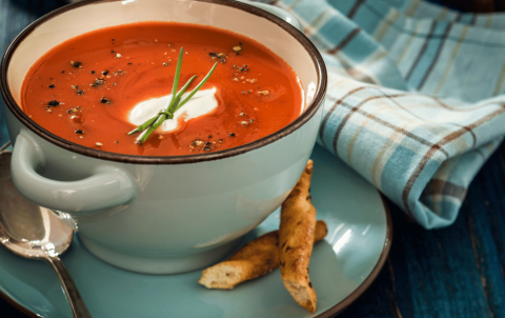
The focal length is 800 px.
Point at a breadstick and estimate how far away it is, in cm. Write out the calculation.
Pixel: (298, 241)
Opposite edges: (298, 302), (308, 160)
Span in pixels = sqrt((308 - 298)**2 + (302 - 160)**2) = 142 px
Real span ~ 5.7 cm
Distance from the camera = focal length * real span / span in pixels = 800 * 5.7 / 142 = 32.1 cm
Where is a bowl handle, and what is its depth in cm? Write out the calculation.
Pixel: (66, 191)
Opposite edges: (11, 166), (130, 199)
Span in pixels = sqrt((130 - 11)**2 + (199 - 166)**2) = 123 px
Real span ~ 4.2 cm
Distance from the camera = focal length * real span / span in pixels = 800 * 4.2 / 123 = 27.3 cm
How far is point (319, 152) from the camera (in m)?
0.400
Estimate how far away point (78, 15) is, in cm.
35.2
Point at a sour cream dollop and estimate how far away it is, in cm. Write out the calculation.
Pixel: (184, 112)
Opposite edges: (128, 117), (217, 101)
Span in pixels = sqrt((217 - 128)**2 + (117 - 101)**2) = 90 px
Real span ~ 3.6 cm
Distance from the camera = focal length * real span / span in pixels = 800 * 3.6 / 90 = 32.0 cm
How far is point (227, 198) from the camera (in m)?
0.290
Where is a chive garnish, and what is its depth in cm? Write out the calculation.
Pixel: (170, 102)
Opposite edges: (137, 142), (216, 62)
Span in pixels = sqrt((216 - 137)**2 + (142 - 62)**2) = 112 px
Real span ~ 4.3 cm
Distance from the camera = focal length * real span / span in pixels = 800 * 4.3 / 112 = 30.7 cm
